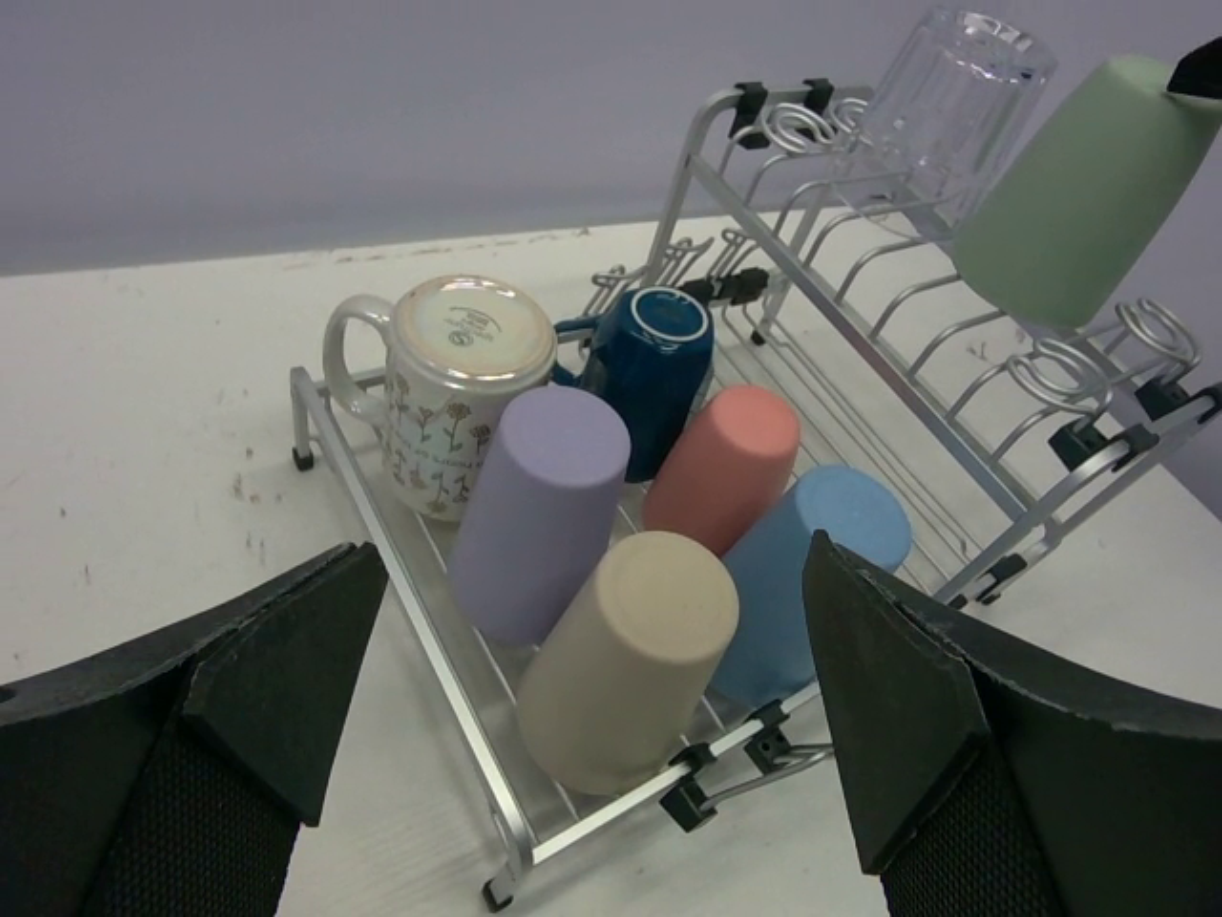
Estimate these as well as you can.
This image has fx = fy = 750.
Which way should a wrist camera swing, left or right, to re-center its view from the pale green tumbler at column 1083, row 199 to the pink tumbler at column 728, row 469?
Left.
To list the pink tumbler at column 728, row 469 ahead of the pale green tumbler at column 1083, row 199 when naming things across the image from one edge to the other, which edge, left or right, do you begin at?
Left.
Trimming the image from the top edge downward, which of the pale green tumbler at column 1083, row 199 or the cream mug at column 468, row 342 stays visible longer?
The cream mug.
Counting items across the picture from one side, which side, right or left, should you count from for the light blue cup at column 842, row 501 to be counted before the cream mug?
Right.
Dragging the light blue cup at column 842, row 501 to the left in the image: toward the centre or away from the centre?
Toward the centre.
